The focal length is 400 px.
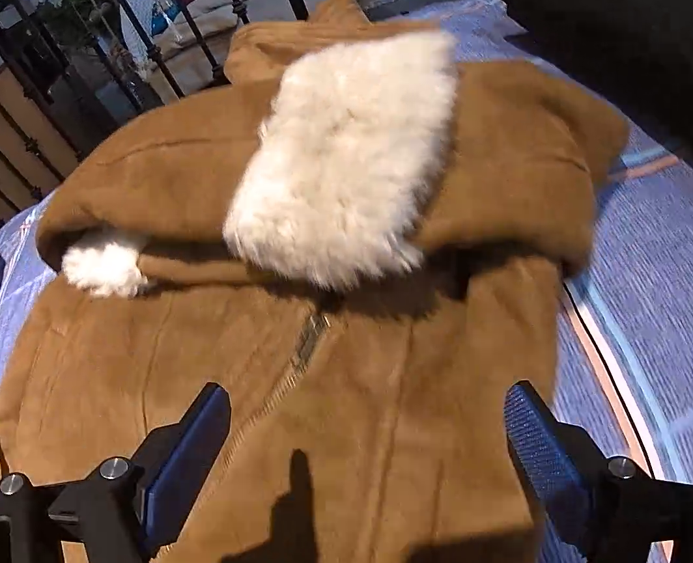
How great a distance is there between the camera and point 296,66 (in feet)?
0.775

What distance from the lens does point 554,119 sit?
0.180 metres

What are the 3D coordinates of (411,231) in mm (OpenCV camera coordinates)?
(29, -23, 178)

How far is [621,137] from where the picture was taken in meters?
0.202

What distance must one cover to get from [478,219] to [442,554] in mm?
144

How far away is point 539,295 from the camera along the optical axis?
0.164 meters

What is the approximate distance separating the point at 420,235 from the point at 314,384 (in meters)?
0.088

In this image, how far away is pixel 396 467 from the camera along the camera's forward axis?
0.161 metres

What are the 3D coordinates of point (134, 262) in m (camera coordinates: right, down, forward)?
(-0.163, -0.014, 0.278)

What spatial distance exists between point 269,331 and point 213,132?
144 millimetres

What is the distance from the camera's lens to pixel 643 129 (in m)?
0.244

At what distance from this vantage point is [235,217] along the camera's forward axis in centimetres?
22.6

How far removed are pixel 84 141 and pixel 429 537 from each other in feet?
4.125

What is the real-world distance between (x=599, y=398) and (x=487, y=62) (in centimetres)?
19.8

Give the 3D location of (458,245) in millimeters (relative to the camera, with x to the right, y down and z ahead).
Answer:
(50, -16, 174)

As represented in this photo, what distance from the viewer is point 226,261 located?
0.251 metres

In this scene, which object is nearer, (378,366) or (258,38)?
(378,366)

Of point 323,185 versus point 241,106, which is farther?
point 241,106

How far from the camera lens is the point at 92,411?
0.240 metres

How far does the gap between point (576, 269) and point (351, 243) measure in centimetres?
11.7

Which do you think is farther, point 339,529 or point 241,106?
point 241,106
